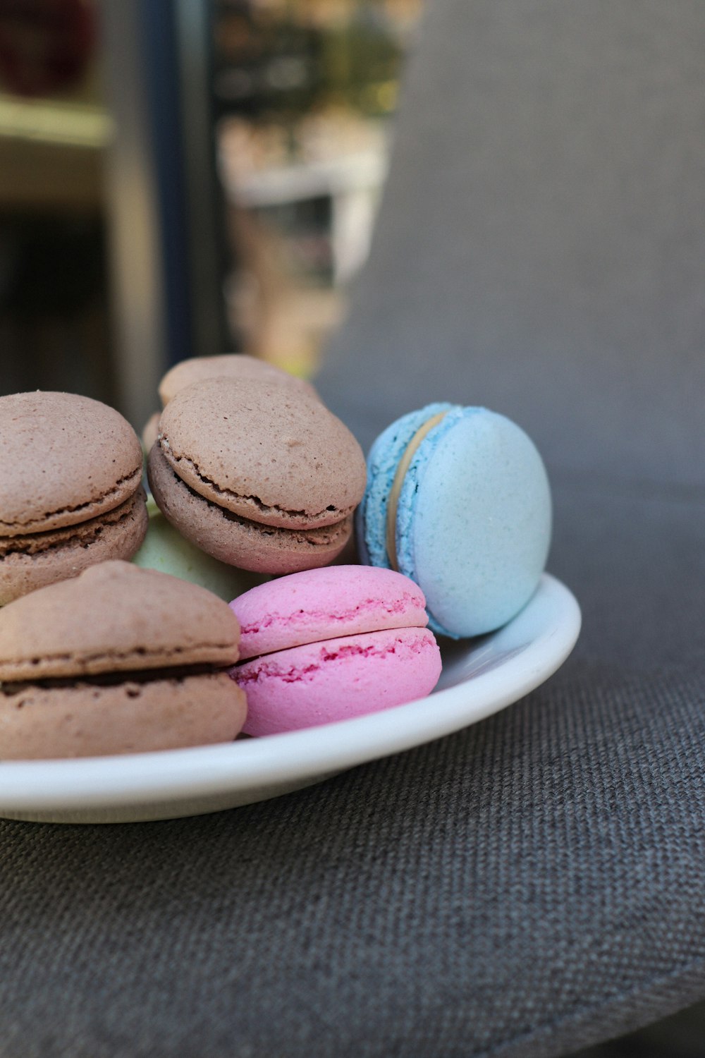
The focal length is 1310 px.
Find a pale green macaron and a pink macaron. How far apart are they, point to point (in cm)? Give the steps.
Pale green macaron: pixel (189, 560), depth ≈ 27.3 cm
Pink macaron: pixel (332, 647), depth ≈ 23.8 cm
Gap across the image ≈ 3.4 cm
Depth gap = 27.3 - 23.8 = 3.5 cm
Straight-line distance = √(gap across the image² + depth gap²) = √(3.4² + 3.5²) = 4.9 cm
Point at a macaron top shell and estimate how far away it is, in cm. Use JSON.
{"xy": [463, 514], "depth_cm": 27.6}
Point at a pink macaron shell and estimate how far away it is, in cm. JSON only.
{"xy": [338, 679], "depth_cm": 23.5}
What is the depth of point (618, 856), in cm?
22.6
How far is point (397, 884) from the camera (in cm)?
22.2
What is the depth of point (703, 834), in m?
0.23
